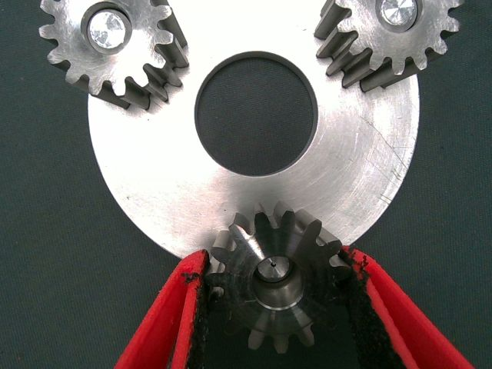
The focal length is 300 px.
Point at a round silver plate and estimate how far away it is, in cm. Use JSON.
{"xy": [163, 178], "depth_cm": 12.5}
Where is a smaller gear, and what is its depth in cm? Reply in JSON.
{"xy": [280, 274], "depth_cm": 9.1}
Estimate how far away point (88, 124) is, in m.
0.130
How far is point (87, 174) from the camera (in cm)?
13.2
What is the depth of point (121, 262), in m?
0.135
